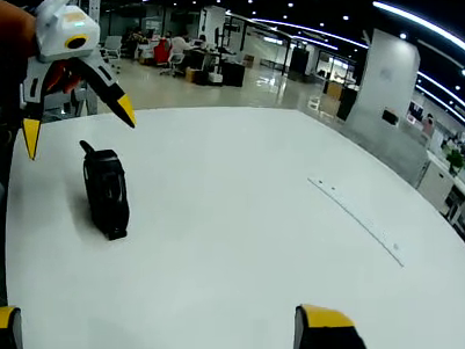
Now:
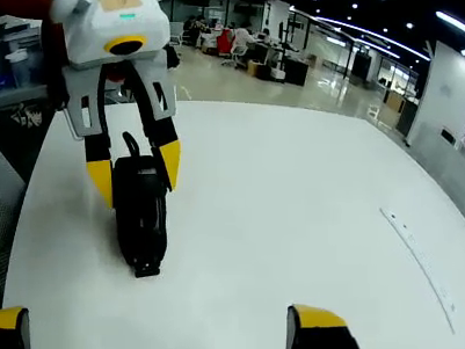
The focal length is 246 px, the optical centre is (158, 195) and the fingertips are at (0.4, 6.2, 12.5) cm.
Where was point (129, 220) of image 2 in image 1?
[98, 195]
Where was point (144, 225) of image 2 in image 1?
[112, 196]
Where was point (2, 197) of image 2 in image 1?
out of view
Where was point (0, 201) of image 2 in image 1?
out of view
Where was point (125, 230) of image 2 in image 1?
[97, 208]
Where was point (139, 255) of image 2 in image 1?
[110, 222]
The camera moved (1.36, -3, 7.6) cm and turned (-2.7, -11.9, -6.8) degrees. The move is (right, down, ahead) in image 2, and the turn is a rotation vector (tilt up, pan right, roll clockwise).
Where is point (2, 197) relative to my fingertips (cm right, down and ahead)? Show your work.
Same point in image 1: out of view, so can't triangulate
Depth: about 28.1 cm
Right of the camera: about -20.9 cm
Down from the camera: about 0.3 cm
Offset = (right, down, depth) - fingertips = (-20.9, 0.3, 28.1) - (0.4, 6.2, 12.5) = (-21.3, -5.9, 15.6) cm
Between the fingers? no
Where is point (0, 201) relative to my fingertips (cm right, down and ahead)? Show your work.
Same point in image 1: out of view, so can't triangulate
Depth: about 27.4 cm
Right of the camera: about -20.8 cm
Down from the camera: about 0.8 cm
Offset = (right, down, depth) - fingertips = (-20.8, 0.8, 27.4) - (0.4, 6.2, 12.5) = (-21.2, -5.4, 14.9) cm
Between the fingers? no
